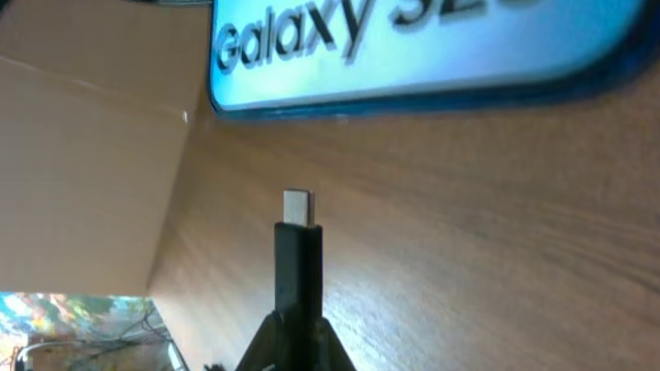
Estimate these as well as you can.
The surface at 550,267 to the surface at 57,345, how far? 253.8cm
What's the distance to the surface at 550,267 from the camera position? 28.6cm
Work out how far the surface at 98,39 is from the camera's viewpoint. 67.5cm
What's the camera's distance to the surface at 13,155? 64.3cm
